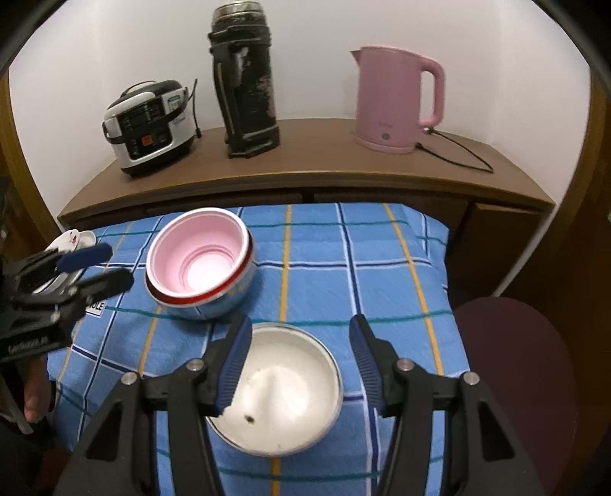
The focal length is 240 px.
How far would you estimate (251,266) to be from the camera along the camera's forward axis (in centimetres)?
22.1

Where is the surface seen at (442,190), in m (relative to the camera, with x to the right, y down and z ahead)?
(0.272, -0.133, 0.366)

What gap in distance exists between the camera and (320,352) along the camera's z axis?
0.171 m

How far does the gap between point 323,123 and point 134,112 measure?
49.6cm

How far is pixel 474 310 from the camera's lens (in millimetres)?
373

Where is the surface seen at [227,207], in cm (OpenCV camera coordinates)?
(-13.1, -9.8, 40.8)

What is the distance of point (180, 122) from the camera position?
409 mm

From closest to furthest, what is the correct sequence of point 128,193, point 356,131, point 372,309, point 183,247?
point 372,309 → point 183,247 → point 128,193 → point 356,131

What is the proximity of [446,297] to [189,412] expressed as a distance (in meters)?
0.294

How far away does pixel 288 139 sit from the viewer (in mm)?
489

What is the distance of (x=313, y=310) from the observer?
248 mm

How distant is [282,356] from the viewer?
0.653 feet

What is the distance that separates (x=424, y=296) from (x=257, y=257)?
214 mm

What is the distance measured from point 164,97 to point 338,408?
581 mm

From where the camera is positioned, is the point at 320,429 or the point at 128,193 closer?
the point at 320,429

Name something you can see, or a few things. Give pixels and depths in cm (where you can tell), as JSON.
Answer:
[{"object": "rice cooker", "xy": [149, 126], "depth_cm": 35.2}, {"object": "white steel bowl", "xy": [285, 385], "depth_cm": 19.2}, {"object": "brown sideboard", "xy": [325, 172], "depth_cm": 36.4}, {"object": "pink bowl", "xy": [201, 254], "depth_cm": 28.4}, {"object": "black thermos", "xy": [244, 80], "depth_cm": 31.9}, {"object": "dark red stool", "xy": [523, 363]}]

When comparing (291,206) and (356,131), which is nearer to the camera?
(291,206)

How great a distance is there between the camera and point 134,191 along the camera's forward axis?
1.263ft
